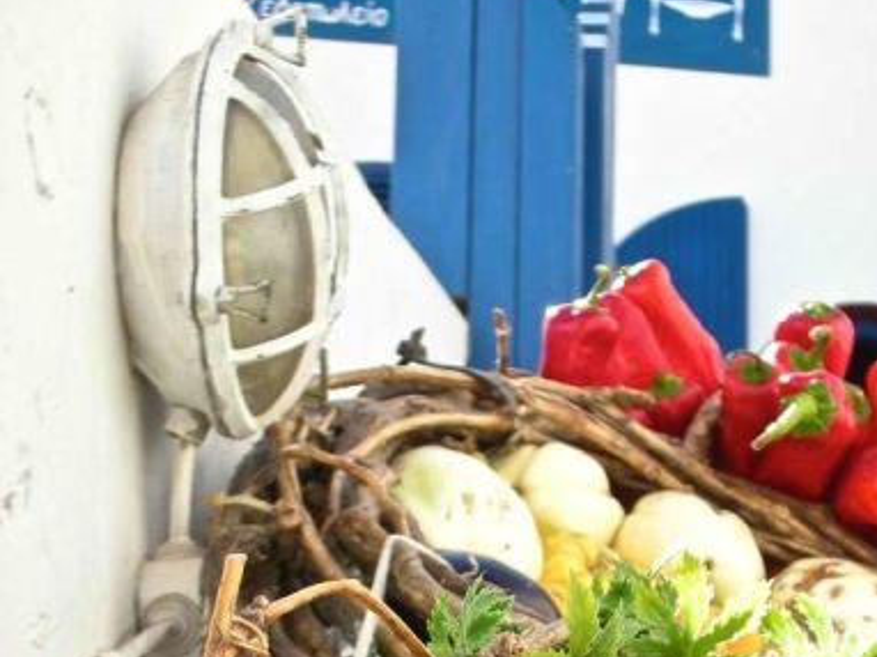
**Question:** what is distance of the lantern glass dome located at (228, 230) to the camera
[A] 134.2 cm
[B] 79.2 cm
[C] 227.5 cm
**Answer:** A

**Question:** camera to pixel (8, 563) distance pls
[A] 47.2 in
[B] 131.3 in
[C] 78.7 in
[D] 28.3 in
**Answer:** A

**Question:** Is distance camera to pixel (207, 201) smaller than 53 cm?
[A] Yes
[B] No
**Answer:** B

